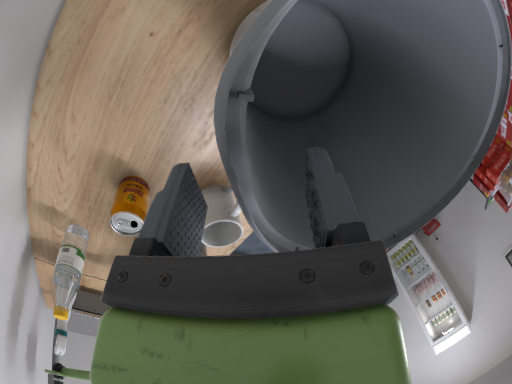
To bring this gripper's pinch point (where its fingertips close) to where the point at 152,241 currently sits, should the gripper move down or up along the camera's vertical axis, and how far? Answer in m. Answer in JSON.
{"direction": "down", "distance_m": 0.026}

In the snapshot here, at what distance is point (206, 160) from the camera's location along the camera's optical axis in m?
0.40

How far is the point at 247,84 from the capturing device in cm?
9.0

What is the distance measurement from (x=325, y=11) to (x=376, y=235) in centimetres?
32.6

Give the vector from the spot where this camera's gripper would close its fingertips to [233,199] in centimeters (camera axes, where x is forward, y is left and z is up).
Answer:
(31.1, 4.1, -2.1)

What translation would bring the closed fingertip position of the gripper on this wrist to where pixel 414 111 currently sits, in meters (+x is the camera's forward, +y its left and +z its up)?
(0.112, -0.215, 0.101)

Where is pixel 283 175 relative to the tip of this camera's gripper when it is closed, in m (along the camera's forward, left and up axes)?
(0.122, -0.033, 0.012)

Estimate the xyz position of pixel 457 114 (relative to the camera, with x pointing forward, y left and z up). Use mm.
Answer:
(184, -236, 91)

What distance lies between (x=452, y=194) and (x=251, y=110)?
0.978 ft

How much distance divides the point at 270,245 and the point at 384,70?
0.30 metres

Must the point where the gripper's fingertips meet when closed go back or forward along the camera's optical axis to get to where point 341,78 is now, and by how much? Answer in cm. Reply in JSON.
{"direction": "forward", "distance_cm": 21.6}

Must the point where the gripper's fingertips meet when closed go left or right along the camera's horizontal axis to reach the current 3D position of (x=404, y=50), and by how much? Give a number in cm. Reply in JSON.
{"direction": "right", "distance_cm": 19.4}

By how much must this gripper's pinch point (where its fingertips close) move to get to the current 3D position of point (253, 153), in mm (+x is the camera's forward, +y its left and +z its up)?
(78, 0, 29)

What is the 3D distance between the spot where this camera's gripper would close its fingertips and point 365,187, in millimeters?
200

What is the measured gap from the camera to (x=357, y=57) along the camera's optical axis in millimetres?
305

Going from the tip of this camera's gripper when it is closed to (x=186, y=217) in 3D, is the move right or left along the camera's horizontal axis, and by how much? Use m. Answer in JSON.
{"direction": "left", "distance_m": 0.032}

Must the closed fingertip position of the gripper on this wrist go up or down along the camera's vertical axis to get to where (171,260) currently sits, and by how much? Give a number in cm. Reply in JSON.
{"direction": "down", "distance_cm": 2.9}

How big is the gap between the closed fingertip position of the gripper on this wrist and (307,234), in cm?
10.1

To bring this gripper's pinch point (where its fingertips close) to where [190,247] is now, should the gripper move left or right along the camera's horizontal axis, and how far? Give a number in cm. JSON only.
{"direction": "left", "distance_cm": 3.0}

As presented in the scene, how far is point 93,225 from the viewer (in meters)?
0.43
